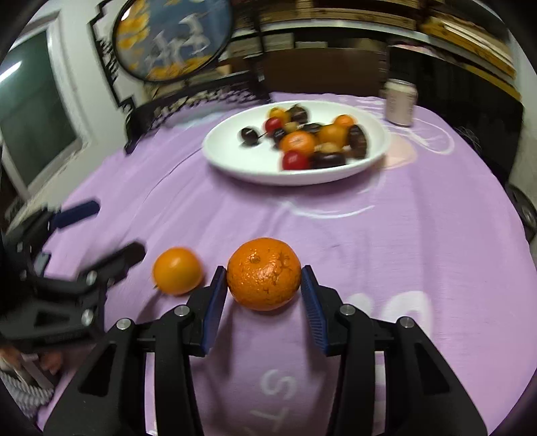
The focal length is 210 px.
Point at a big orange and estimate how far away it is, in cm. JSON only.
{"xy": [264, 273], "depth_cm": 10.6}
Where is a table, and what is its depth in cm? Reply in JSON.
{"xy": [386, 241], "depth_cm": 15.1}
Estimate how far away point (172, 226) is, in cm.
20.4
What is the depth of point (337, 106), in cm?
31.0
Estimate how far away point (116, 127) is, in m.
1.01
